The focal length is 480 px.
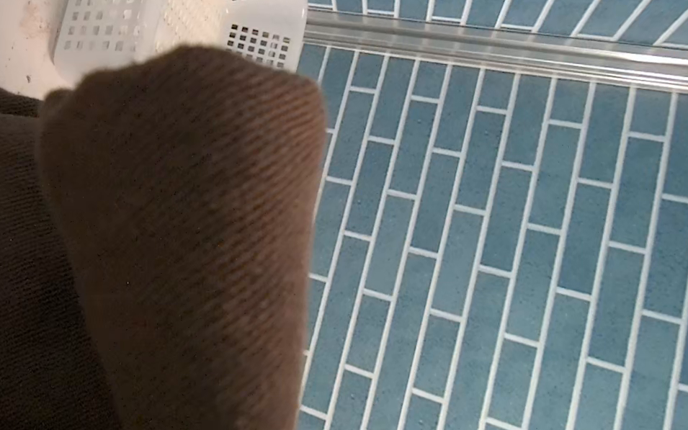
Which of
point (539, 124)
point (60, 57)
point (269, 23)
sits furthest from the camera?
point (539, 124)

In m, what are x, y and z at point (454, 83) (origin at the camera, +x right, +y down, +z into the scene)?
(0.135, -0.161, 0.691)

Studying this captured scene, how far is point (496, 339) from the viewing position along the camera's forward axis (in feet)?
2.073

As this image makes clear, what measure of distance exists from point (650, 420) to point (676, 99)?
1.128 ft

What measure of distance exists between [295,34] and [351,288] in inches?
12.07

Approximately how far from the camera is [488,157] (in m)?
0.672

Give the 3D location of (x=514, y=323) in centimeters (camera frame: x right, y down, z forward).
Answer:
(19.1, 12.0, 63.5)

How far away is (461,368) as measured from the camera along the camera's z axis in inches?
24.67

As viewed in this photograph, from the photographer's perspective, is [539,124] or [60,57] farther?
[539,124]

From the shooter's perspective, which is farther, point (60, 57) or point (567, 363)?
point (567, 363)

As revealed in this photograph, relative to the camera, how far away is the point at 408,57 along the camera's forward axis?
0.700m

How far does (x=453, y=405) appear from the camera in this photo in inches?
24.37

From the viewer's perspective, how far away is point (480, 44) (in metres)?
0.680

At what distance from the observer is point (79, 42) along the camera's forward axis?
1.044 ft

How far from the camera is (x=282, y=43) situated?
1.931 ft

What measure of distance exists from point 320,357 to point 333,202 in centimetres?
19.0

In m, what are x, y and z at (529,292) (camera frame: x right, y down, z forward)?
(0.208, 0.087, 0.641)

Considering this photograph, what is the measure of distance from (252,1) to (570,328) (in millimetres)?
524

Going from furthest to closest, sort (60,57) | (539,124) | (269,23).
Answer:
(539,124), (269,23), (60,57)

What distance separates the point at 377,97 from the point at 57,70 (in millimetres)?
438

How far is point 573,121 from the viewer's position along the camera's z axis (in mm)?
676

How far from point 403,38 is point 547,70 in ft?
0.583

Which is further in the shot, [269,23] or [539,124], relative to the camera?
[539,124]
